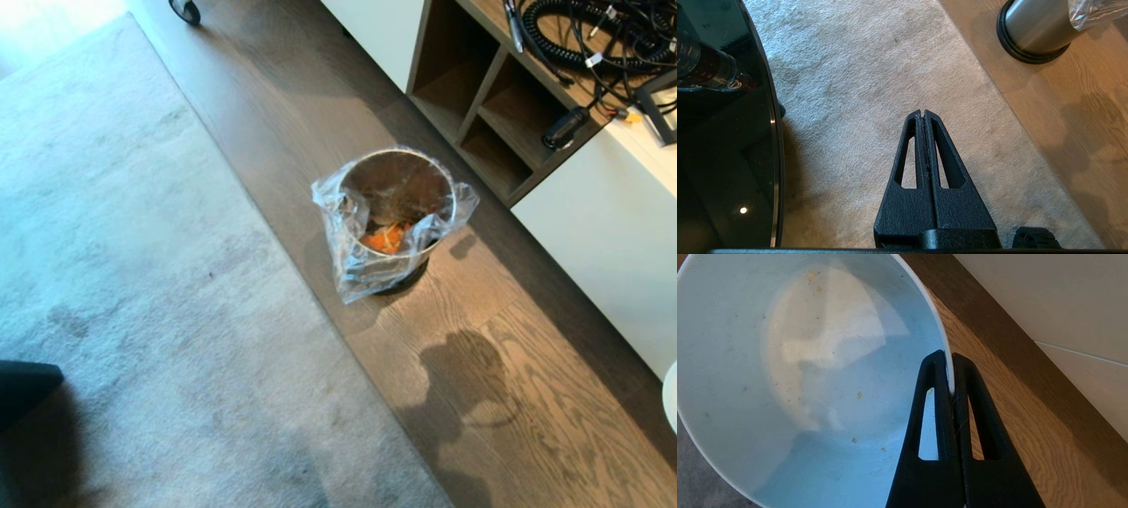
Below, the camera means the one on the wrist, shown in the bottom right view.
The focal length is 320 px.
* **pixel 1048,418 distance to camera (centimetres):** 71.8
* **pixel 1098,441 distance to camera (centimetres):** 75.5
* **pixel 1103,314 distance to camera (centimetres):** 29.2
